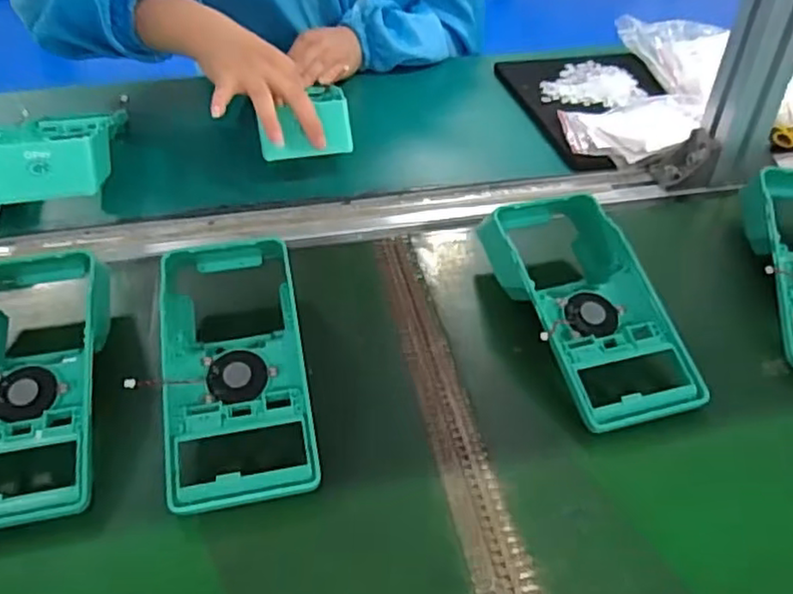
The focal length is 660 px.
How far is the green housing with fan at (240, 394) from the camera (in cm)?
40.4
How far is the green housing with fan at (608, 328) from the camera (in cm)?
43.8
